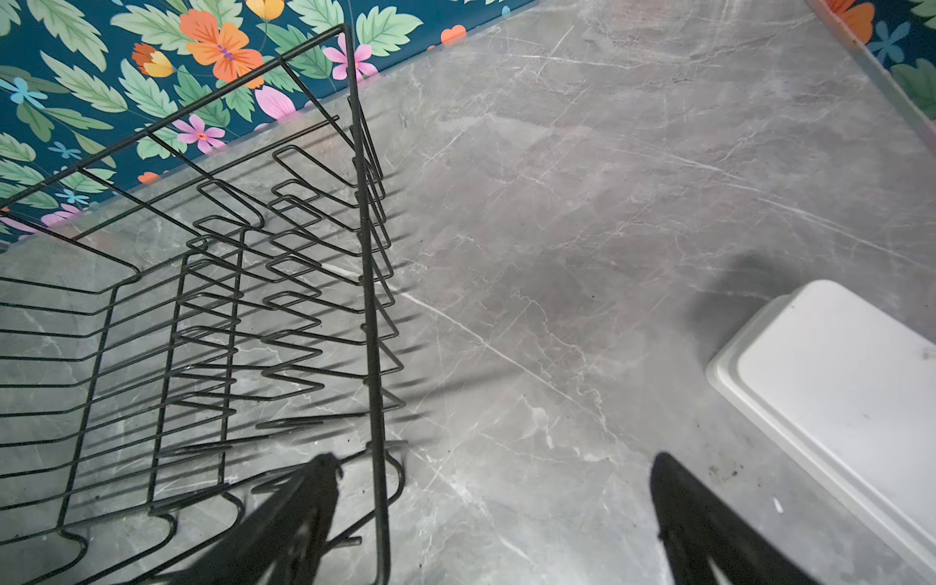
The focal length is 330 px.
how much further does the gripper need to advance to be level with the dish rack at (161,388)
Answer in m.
0.200 metres

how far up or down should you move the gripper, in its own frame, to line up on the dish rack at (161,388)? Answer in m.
0.159 metres down

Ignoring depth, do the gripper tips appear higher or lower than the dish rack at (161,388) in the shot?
lower

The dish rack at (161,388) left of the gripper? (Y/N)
Y

